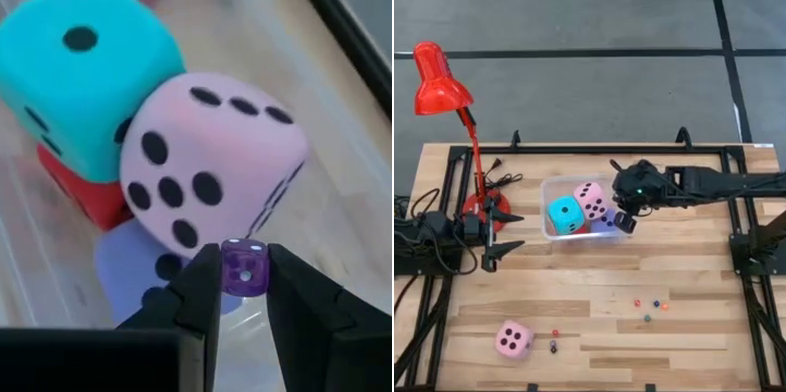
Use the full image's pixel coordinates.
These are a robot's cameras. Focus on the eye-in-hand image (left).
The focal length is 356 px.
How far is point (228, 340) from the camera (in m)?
0.282
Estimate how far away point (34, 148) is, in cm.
32.7
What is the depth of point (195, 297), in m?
0.070
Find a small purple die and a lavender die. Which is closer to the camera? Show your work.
Small purple die: pixel (244, 267), depth ~ 10.1 cm
Lavender die: pixel (122, 267), depth ~ 21.7 cm
Compare the depths: 10.1 < 21.7
Closer: small purple die
